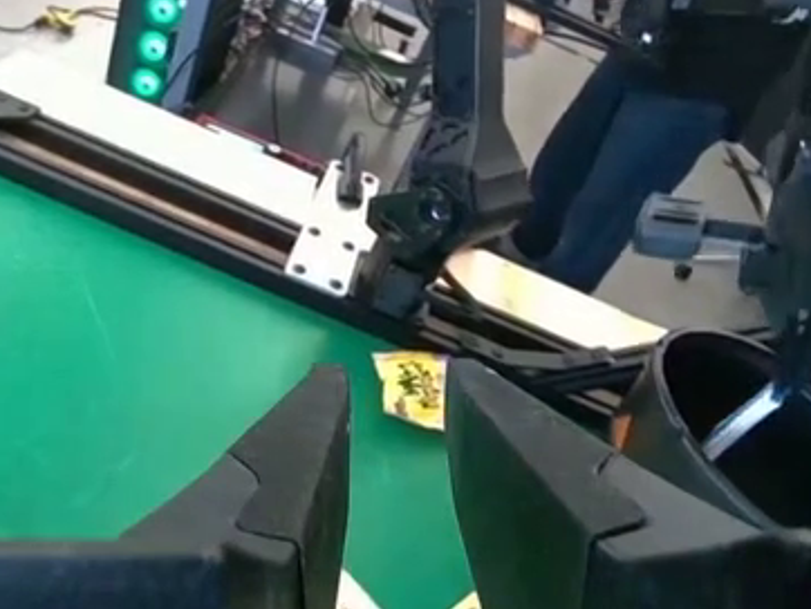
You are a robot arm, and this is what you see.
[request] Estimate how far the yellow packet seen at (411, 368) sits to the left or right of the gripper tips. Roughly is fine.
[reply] Roughly 4 cm right for the yellow packet seen at (411, 368).
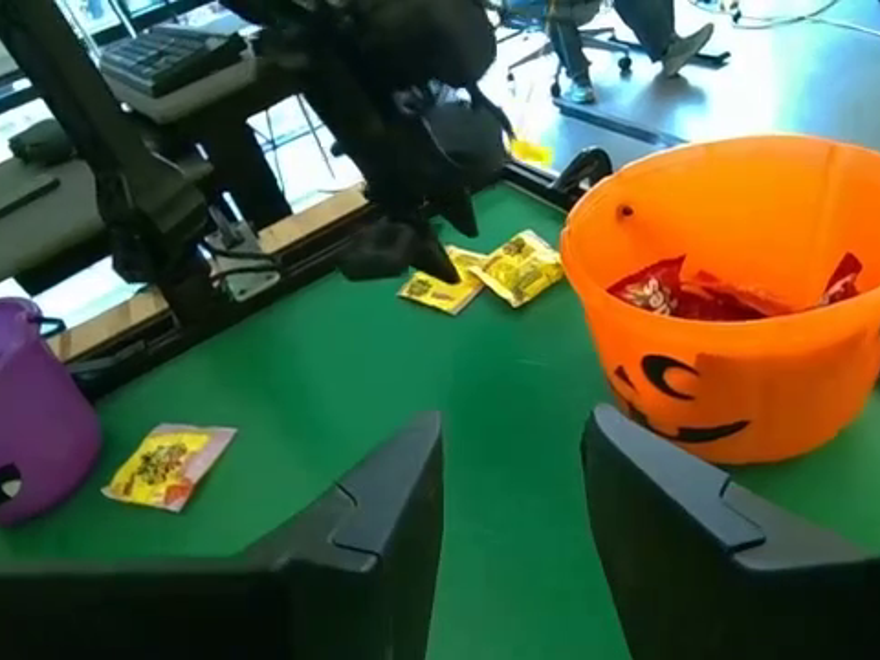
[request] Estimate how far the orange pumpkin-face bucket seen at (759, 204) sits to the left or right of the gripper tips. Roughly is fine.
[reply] Roughly 18 cm right for the orange pumpkin-face bucket seen at (759, 204).
